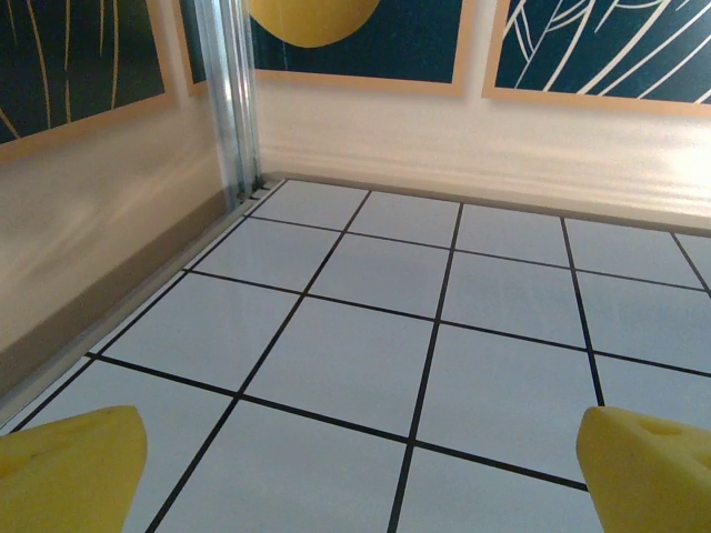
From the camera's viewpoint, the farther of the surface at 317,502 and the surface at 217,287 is the surface at 217,287.
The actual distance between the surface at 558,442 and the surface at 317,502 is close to 12.8 centimetres.
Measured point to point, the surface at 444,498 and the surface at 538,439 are 6.3 centimetres apart.
